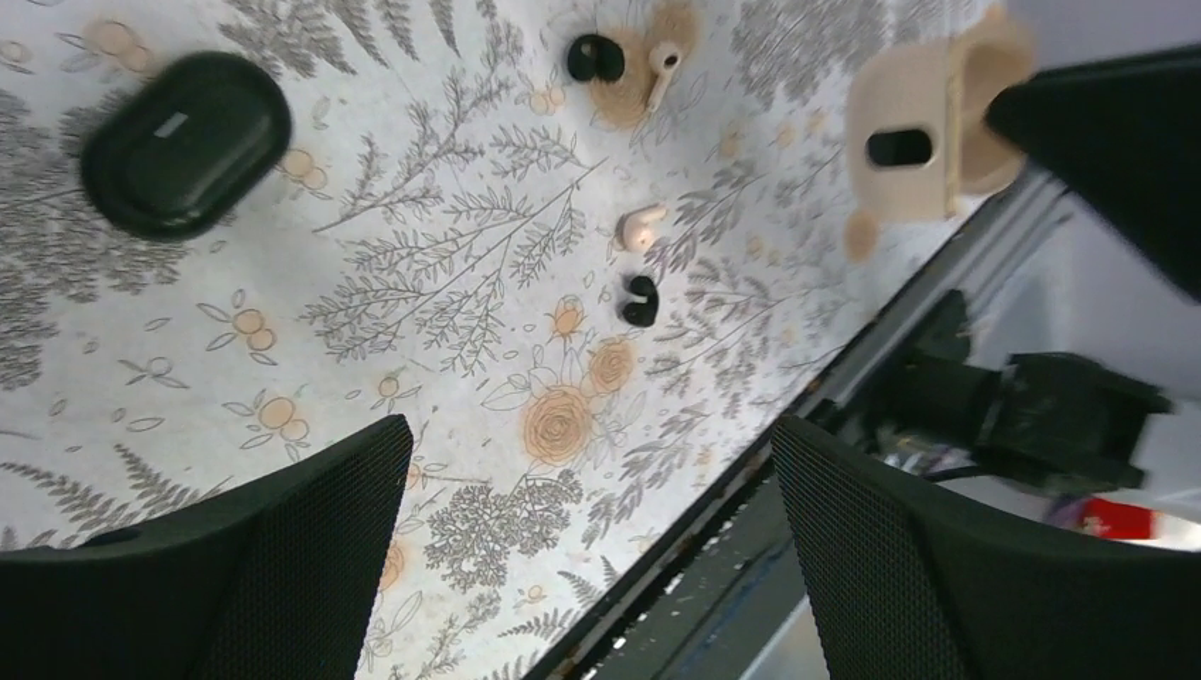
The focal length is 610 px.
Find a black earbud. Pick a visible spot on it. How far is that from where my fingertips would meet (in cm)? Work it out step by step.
Where the fingertips would meet: at (594, 423), depth: about 14.9 cm
Black earbud: at (639, 312), depth: about 31.2 cm
Ahead = object depth - fingertip depth = 31.2 - 14.9 = 16.3 cm
Right of the fingertips: about 2.1 cm
Down from the fingertips: about -3.6 cm
Straight-line distance = sqrt(ahead^2 + right^2 + down^2) = sqrt(16.3^2 + 2.1^2 + (-3.6)^2) = 16.8 cm
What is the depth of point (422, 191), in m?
0.25
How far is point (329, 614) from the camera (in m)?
0.10
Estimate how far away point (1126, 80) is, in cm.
16.0
